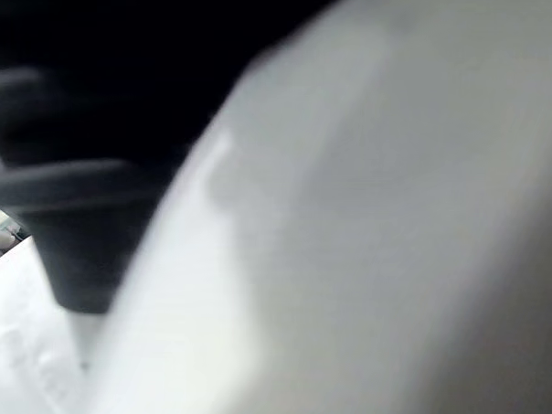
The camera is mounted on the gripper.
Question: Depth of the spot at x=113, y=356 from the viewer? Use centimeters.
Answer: 5.1 centimeters.

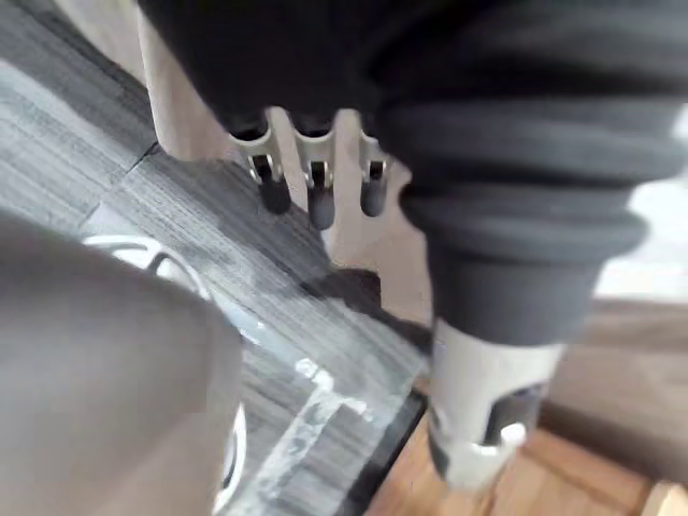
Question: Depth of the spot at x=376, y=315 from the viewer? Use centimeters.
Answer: 75.1 centimeters.

